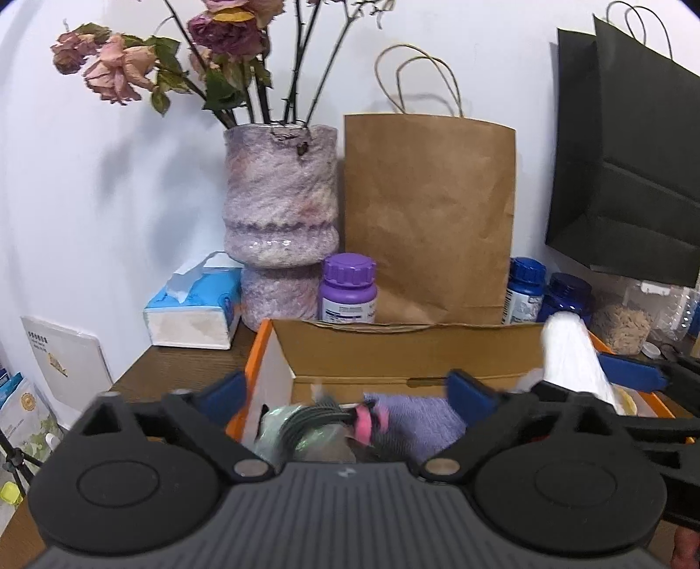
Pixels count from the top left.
How far is point (490,299) from where the picture was taken?
1: 36.5 cm 2: 79.8 cm 3: 174.4 cm
-> 1
Which of these two is further from the camera: point (148,125), point (186,386)?
1: point (186,386) 2: point (148,125)
-> 2
Which one is more in the foreground, point (411,310) or point (258,341)?
1: point (411,310) 2: point (258,341)
-> 2
What's the camera depth reading for point (468,308)?
1: 36.6 cm 2: 23.5 cm 3: 57.0 cm
-> 1
Find the real distance, not the image one, between point (310,365) and point (411,310).
1: 7.0 cm 2: 30.9 cm 3: 14.7 cm
-> 3
Please give distance of point (258,341) from point (186,386).
1: 11.5 cm 2: 19.8 cm
-> 1
Estimate how far from the lens point (310,365) is.
1: 18.0 cm 2: 49.4 cm 3: 29.8 cm
-> 3
